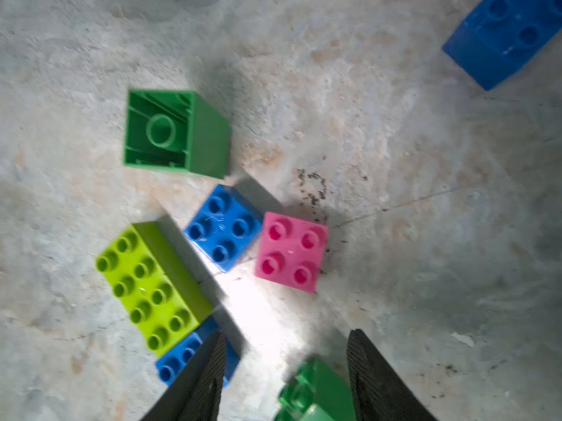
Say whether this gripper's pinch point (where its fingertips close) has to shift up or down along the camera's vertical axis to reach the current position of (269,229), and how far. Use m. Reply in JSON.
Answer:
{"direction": "up", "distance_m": 0.041}

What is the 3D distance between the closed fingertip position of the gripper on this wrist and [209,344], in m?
0.03

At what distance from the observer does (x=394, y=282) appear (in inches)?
5.07

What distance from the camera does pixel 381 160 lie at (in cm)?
12.8

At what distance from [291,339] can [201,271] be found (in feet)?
0.21

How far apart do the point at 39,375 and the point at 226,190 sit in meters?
0.18

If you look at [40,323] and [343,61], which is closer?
[343,61]

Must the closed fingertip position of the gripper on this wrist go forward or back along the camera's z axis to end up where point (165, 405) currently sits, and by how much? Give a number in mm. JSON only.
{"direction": "back", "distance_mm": 34}

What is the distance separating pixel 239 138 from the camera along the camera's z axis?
139mm

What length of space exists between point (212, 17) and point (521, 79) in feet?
0.56

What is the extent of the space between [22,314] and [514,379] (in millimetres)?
302

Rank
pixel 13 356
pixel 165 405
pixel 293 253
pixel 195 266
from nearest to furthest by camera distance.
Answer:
1. pixel 165 405
2. pixel 293 253
3. pixel 195 266
4. pixel 13 356

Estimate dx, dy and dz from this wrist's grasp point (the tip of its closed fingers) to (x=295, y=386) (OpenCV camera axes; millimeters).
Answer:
(7, 36, 29)

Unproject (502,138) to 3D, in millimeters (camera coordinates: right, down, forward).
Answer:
(113, -35, 120)

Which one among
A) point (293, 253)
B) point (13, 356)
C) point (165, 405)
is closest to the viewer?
point (165, 405)

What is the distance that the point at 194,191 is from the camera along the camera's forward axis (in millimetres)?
144

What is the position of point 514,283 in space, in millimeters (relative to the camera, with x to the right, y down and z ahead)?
(119, 35, 121)

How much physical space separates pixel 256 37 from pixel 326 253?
12.3cm

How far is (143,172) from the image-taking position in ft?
0.49

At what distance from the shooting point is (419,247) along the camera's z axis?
0.13 metres

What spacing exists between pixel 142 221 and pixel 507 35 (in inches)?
8.15

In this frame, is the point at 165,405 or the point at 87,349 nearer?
the point at 165,405

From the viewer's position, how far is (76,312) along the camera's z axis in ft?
0.52

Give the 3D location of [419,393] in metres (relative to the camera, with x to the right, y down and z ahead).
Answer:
(0.075, 0.092, 0.128)

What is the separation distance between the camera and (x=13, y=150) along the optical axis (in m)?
0.16

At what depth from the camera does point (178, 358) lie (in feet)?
0.42

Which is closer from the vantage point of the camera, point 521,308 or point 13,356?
point 521,308
